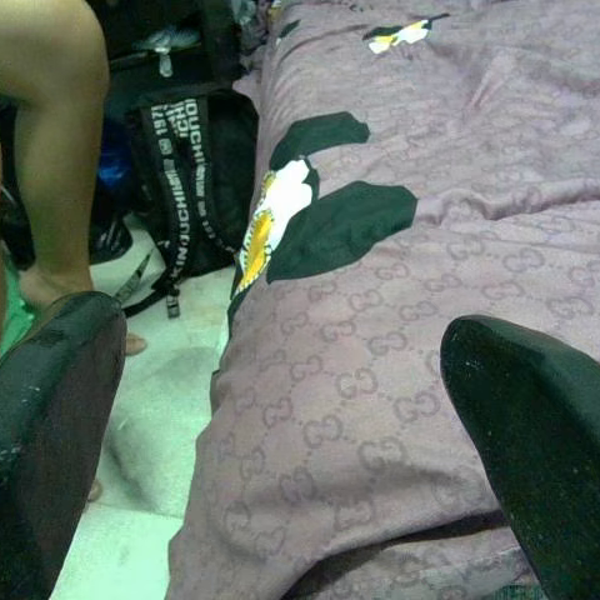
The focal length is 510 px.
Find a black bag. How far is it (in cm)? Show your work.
Position in the image: (194, 143)
Endpoints: (189, 275), (192, 89)
Size in the image = sqrt((192 - 189)**2 + (275 - 89)**2) = 186 px
Real size ~ 35.9 cm
Depth = focal length * real size / size in the image = 510 * 35.9 / 186 = 98.4 cm
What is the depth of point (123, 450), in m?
0.762
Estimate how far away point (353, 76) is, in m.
0.549
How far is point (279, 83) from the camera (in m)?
0.642
